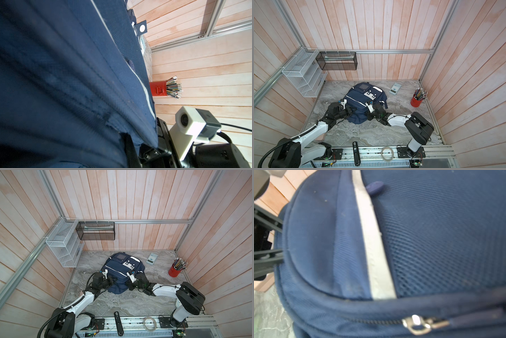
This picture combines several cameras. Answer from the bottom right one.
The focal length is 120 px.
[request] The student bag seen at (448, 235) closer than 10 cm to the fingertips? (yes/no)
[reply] yes
